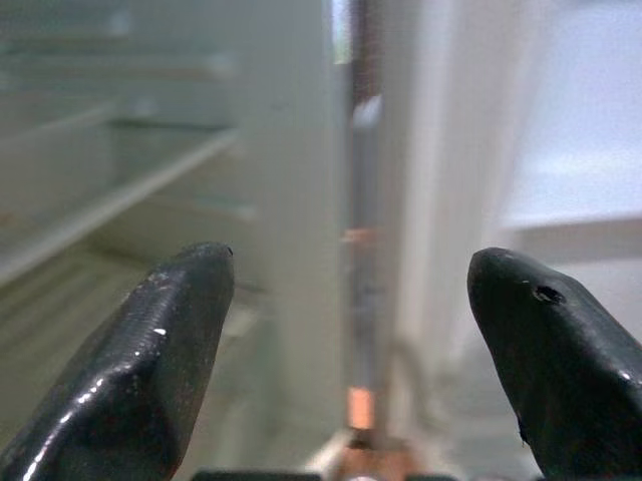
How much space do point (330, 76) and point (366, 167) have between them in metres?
0.068

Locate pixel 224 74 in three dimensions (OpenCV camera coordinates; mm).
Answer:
(-72, -122, 297)

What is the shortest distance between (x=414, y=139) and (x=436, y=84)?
0.037m

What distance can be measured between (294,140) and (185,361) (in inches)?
10.21

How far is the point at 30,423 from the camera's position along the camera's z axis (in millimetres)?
53

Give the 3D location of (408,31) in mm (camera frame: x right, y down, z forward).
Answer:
(49, -120, 231)

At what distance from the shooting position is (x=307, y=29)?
10.30 inches

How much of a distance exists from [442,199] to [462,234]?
0.027m

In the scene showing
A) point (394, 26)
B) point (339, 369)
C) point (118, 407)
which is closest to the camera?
point (118, 407)

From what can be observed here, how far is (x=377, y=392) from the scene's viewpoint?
1.462 ft

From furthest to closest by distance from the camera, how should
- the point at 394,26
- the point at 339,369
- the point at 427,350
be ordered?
the point at 339,369 > the point at 427,350 > the point at 394,26

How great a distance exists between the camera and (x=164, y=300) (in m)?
0.068

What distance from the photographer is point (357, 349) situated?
42.0 centimetres

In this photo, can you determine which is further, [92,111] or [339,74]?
[92,111]

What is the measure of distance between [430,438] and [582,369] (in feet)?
1.192

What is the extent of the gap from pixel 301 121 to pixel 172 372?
25.9cm

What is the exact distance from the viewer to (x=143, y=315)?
65 mm

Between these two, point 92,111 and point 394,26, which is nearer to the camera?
point 394,26

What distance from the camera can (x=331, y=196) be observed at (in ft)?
1.084

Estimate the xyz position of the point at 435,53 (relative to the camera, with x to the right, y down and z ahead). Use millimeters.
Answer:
(64, -107, 230)

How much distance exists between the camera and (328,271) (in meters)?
0.376

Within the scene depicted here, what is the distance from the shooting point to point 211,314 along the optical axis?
0.083 m

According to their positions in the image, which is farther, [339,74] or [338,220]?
[338,220]
